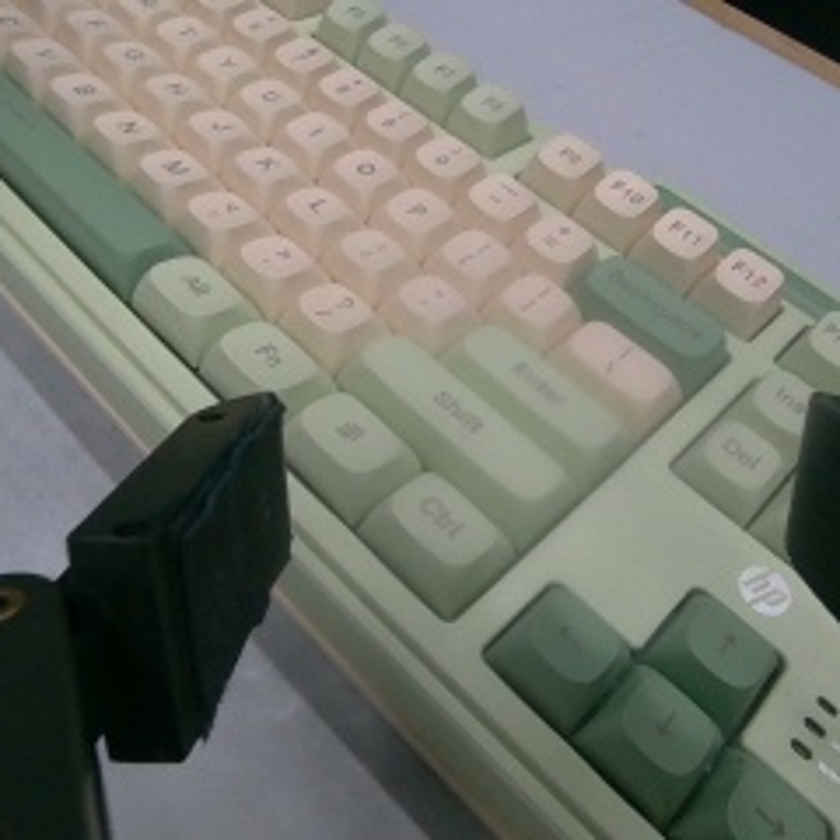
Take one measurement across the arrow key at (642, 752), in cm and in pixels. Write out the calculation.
Real size: about 1.6 cm
Edges: (616, 779), (690, 705)
Apparent size = sqrt((690 - 616)^2 + (779 - 705)^2) = 105 px
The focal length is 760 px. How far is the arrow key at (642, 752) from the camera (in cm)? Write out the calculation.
Distance from the camera = focal length * real size / apparent size = 760 * 1.6 / 105 = 11.6 cm
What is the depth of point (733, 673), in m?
0.12
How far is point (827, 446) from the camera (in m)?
0.09
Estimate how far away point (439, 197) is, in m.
0.19
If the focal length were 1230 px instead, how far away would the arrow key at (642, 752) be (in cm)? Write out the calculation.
Distance from the camera = focal length * real size / apparent size = 1230 * 1.6 / 105 = 18.7 cm
